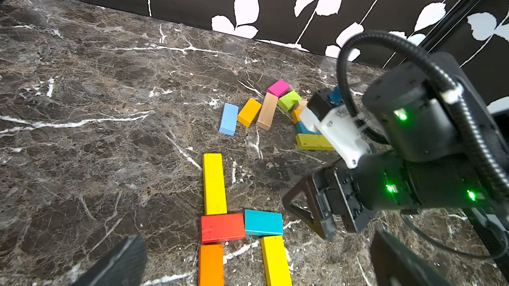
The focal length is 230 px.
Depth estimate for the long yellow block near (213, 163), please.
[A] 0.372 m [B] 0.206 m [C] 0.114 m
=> [A] 0.372 m
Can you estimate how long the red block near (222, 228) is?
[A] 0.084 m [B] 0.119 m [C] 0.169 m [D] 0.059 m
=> [D] 0.059 m
